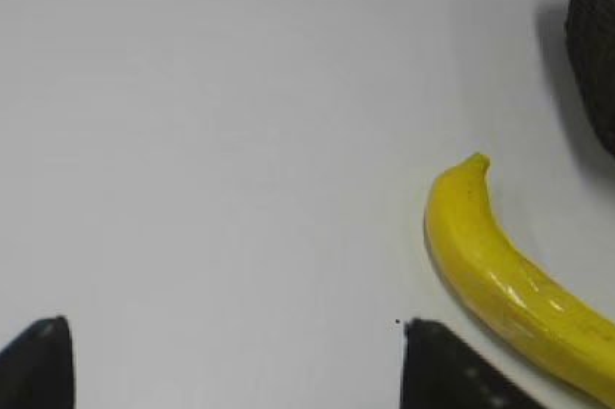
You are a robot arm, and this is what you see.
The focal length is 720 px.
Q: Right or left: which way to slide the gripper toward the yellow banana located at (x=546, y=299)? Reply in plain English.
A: Right, judging by the image.
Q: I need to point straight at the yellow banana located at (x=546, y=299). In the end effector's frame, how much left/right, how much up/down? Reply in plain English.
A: Shift 0.156 m right and 0.109 m down.
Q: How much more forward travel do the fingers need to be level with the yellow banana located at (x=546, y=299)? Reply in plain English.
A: Close to 0.217 m.
